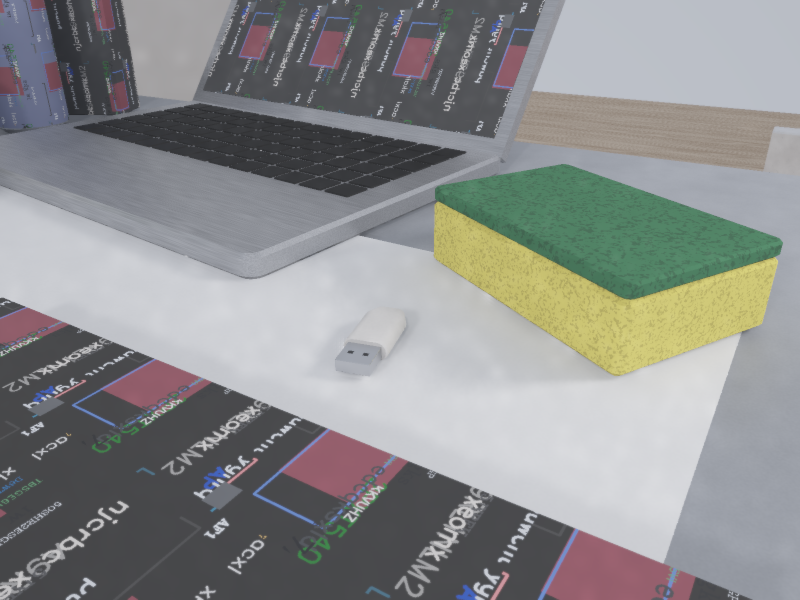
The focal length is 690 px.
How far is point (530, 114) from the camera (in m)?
3.991
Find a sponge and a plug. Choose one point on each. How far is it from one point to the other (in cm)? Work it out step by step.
Sponge: at (605, 262), depth ~ 22.1 cm
Plug: at (371, 341), depth ~ 23.0 cm
Difference in the image plane ~ 7.9 cm
Depth difference = 23.0 - 22.1 = 0.9 cm
Distance = sqrt(difference in the image plane**2 + depth difference**2) = sqrt(7.9**2 + 0.9**2) = 8.0 cm
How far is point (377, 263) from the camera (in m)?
0.306
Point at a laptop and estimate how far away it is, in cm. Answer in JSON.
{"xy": [301, 128], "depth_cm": 48.9}
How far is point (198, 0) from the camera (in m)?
3.247
